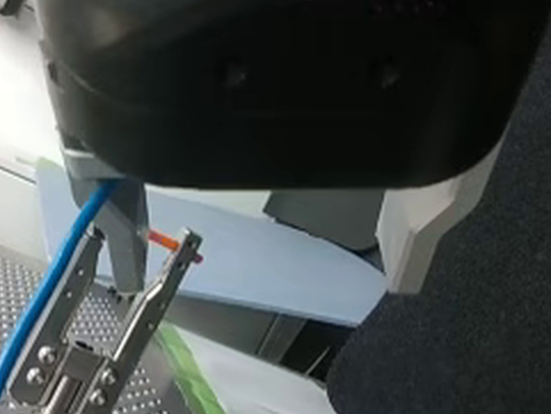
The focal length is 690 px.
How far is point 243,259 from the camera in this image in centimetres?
109.0

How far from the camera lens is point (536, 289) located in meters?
0.81

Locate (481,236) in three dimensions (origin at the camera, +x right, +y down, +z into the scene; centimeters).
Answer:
(25.1, 3.7, 87.8)

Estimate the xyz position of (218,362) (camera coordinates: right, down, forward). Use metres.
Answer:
(-0.065, 0.177, 0.778)

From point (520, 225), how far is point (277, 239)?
0.55 m

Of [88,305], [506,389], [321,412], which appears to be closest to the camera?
[88,305]

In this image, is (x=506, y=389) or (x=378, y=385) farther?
(x=378, y=385)

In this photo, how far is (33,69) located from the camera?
1345mm

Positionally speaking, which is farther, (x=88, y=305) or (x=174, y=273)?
(x=88, y=305)

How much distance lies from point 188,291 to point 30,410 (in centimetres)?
44.2

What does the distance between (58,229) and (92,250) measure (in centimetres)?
75.4

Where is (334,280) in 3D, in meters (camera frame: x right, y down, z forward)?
(0.098, 0.121, 1.153)

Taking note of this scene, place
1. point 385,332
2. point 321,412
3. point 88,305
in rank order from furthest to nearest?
point 385,332
point 321,412
point 88,305

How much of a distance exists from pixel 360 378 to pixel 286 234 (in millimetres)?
510

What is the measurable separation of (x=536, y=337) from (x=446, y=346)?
0.11m

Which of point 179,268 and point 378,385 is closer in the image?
point 179,268

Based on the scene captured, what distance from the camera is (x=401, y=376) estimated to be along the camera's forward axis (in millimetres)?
874

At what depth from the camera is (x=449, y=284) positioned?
881 millimetres

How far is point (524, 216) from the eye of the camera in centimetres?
85.1

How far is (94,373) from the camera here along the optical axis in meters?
0.20

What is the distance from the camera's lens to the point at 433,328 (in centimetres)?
87.1

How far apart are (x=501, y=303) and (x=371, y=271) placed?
0.51m

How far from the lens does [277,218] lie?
1518 millimetres
